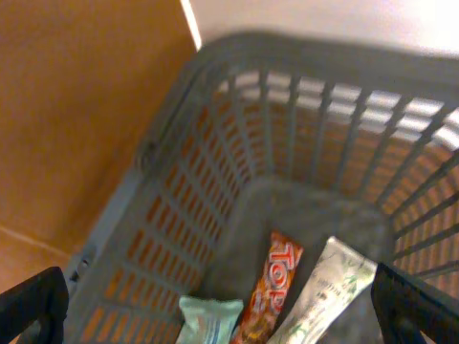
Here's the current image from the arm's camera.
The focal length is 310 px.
(1) to reach the teal packet @ (211, 314) the gripper should move how much each direction in its frame
Answer in inches.
Solution: Left: 1 inch, down: 10 inches, forward: 8 inches.
(2) Distance, please: fingertips to the basket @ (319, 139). Answer in inches.
Solution: Approx. 13 inches.
(3) Check whether the crinkled packet @ (251, 328) sits less than 8 inches away from the jaw tips. Yes or no?
Solution: No.
(4) Compute the lateral displacement of the Pantene tube from the center of the fingertips. Answer in inches.
Solution: Right: 6 inches.
(5) How much does the wrist need to advance for the fingertips to be even with the Pantene tube (inches)?
Solution: Approx. 9 inches.
